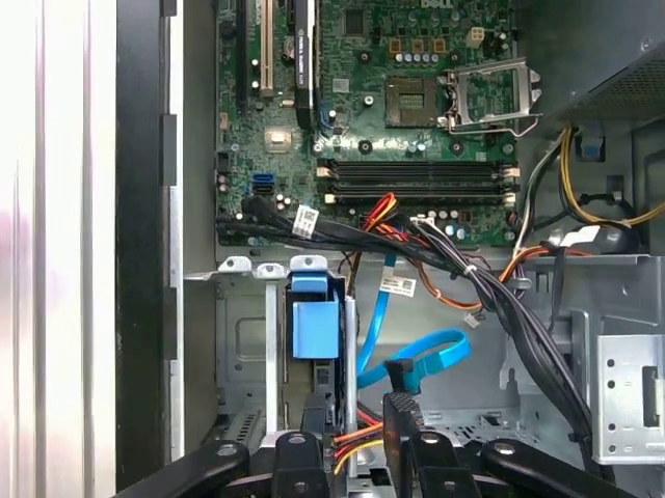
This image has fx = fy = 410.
**Question:** Could you work out the distance between pixel [160, 164] and pixel [212, 54] in mm? Leave out the unit.
**Answer:** 195

**Question:** Looking at this photo, what's the depth of pixel [458, 412] in mm? Leave out the unit.
**Answer:** 347

**Question:** Pixel [637, 453] is it farther from camera than pixel [57, 199]? Return a boolean.
**Answer:** false

